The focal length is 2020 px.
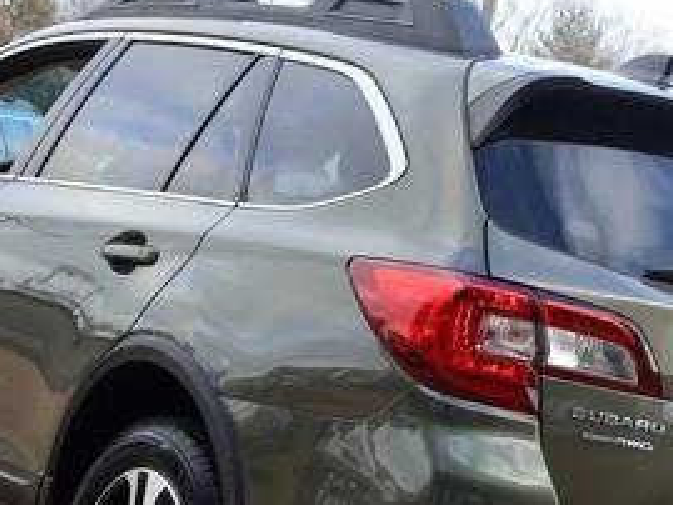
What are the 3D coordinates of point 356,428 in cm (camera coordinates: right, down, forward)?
(4, 34, 389)

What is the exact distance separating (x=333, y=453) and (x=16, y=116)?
2.39 meters

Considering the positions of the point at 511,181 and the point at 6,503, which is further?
the point at 6,503

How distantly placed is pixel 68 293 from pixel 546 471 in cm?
152

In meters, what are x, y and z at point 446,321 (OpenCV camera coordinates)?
(0.21, 0.13, 3.82)

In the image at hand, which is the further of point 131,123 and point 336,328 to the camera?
point 131,123

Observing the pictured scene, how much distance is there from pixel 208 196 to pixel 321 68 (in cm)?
39

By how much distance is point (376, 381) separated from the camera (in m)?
3.87

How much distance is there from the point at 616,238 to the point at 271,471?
836mm

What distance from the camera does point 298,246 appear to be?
13.8ft

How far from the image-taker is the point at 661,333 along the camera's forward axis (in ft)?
12.8

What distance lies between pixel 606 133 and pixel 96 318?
1.29 metres

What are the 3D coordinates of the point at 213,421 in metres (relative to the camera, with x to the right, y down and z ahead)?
(-0.25, 0.35, 4.18)

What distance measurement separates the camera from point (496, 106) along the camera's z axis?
4.16 m

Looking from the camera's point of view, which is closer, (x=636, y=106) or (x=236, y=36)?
(x=636, y=106)

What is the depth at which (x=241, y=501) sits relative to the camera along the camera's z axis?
408cm

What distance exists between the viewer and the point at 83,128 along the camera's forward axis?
17.5 feet

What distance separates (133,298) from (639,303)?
126 cm

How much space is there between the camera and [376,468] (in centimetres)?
384

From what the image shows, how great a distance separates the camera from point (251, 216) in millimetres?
4431

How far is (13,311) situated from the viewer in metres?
5.06
